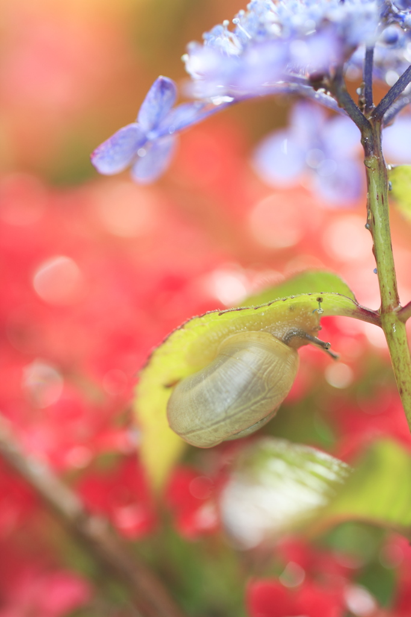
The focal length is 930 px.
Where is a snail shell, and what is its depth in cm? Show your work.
Position in the image: (234, 390)
Opposite edges: (177, 434), (290, 347)
Size in pixels = sqrt((290 - 177)^2 + (434 - 347)^2) = 143 px
Actual size ≈ 1.6 cm
Distance = focal length * actual size / size in pixels = 930 * 1.6 / 143 = 10.4 cm
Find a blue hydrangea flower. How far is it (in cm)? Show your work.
Position in the image: (149, 134)
Opposite edges: (106, 175), (197, 102)
Size in pixels = sqrt((197 - 106)^2 + (175 - 102)^2) = 117 px
Actual size ≈ 1.5 cm
Distance = focal length * actual size / size in pixels = 930 * 1.5 / 117 = 11.9 cm
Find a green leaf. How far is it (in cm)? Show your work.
Position in the image: (204, 350)
Opposite edges: (137, 418), (339, 294)
Size in pixels = sqrt((339 - 137)^2 + (418 - 294)^2) = 237 px
Actual size ≈ 2.9 cm
Distance = focal length * actual size / size in pixels = 930 * 2.9 / 237 = 11.4 cm
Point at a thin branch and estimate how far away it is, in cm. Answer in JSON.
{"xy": [368, 78], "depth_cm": 10.6}
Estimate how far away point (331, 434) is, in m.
0.17
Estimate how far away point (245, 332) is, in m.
0.11
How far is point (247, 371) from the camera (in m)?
0.10
